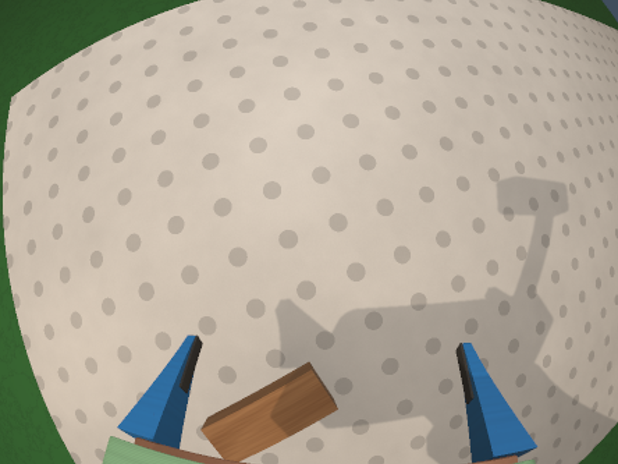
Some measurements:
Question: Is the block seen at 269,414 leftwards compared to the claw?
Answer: Yes.

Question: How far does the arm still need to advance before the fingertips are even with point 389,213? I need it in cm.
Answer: About 9.4 centimeters.

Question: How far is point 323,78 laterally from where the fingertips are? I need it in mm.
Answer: Left 10 millimeters.

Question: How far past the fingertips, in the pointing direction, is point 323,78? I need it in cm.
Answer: About 15.7 centimeters.

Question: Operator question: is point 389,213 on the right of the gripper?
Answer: Yes.

